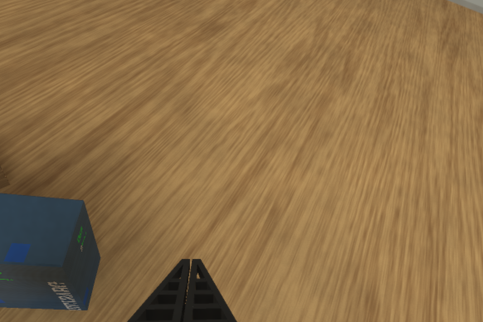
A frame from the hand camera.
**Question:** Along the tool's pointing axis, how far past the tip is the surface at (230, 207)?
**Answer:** 9.7 cm ahead.

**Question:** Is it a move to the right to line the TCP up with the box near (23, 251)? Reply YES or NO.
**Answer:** NO

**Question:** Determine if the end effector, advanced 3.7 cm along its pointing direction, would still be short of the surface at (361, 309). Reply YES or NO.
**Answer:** YES

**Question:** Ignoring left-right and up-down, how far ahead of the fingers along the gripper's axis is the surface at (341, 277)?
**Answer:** The surface at (341, 277) is 6.7 cm ahead.

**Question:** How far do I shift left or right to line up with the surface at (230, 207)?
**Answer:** Just about 2.6 cm to the right.

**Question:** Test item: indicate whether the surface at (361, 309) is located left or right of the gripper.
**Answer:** The surface at (361, 309)? right.

